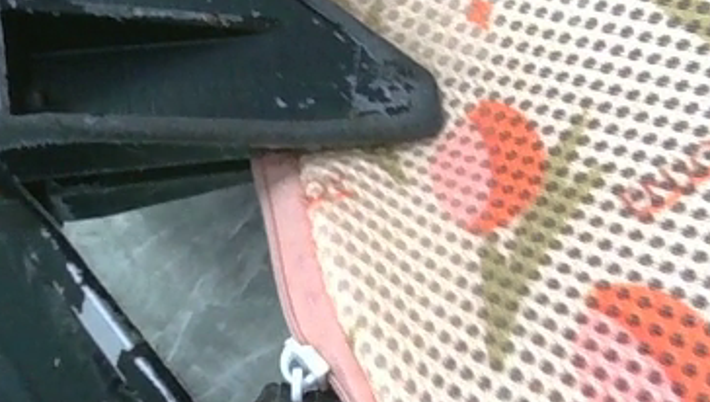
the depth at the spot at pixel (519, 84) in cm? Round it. 16 cm
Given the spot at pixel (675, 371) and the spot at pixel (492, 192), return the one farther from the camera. The spot at pixel (492, 192)
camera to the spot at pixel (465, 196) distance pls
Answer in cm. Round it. 16 cm
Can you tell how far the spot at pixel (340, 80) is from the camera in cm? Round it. 16 cm
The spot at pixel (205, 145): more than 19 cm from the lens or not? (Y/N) N
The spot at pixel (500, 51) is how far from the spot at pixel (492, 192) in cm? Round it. 3 cm
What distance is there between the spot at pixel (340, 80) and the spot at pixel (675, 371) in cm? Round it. 8 cm
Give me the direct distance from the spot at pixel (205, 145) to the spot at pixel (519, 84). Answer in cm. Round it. 6 cm
